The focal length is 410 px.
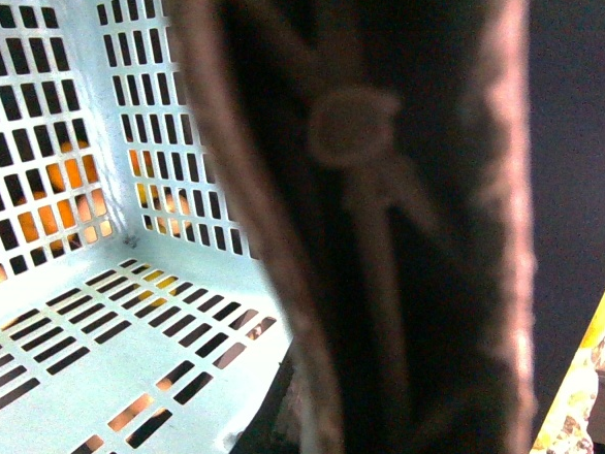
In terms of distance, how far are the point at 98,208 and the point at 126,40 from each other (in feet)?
0.402

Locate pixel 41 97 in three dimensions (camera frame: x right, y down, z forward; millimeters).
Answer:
(-170, -85, 263)

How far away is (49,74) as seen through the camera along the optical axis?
265mm

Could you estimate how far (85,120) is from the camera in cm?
28.5

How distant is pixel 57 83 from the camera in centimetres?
26.8

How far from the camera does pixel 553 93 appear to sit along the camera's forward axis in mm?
106

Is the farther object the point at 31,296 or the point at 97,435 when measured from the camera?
the point at 31,296

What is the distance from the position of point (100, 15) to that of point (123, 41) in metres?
0.021

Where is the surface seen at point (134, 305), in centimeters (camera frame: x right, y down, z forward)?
(-11.4, 5.3, 27.5)

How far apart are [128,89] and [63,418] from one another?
0.208 metres

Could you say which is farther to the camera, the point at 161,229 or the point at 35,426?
the point at 161,229

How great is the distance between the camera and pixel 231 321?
262mm

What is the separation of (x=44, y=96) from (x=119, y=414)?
0.674 ft

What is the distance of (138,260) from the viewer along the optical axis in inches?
12.72

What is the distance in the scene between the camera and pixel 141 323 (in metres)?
0.260

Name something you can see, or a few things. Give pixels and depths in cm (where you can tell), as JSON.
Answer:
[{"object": "basket", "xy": [217, 282], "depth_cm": 29.6}, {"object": "blurred dark bar", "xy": [381, 276]}]

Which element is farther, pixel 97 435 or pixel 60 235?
pixel 60 235

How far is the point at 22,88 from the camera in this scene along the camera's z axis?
0.841 ft
